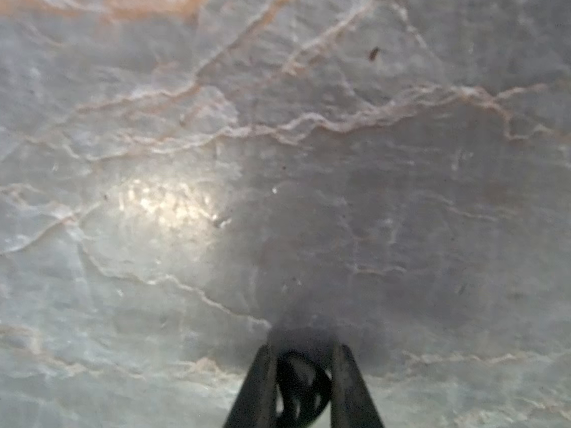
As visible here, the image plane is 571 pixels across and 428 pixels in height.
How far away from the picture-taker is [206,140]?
3.07 inches

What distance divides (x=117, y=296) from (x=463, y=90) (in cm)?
9.9

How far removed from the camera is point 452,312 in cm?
9.3

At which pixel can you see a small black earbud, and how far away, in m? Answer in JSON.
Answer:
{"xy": [300, 398], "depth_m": 0.102}

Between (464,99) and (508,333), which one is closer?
(464,99)

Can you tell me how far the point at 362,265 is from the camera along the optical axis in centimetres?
8.9

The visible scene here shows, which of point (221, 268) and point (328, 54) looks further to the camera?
point (221, 268)

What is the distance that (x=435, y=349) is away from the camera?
0.098 m

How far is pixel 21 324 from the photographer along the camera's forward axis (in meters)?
0.104

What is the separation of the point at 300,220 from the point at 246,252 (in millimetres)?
17

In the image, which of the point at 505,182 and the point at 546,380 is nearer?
the point at 505,182

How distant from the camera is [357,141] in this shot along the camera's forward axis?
0.248 ft

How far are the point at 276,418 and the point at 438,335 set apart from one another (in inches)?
1.97

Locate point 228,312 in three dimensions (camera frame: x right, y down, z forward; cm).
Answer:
(-1.5, 2.5, 9.8)

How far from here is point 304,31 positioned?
6.7 centimetres

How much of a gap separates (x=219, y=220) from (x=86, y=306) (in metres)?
0.046

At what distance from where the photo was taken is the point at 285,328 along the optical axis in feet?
0.323

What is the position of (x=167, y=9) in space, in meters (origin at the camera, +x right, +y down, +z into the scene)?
(-0.024, -0.040, 0.067)
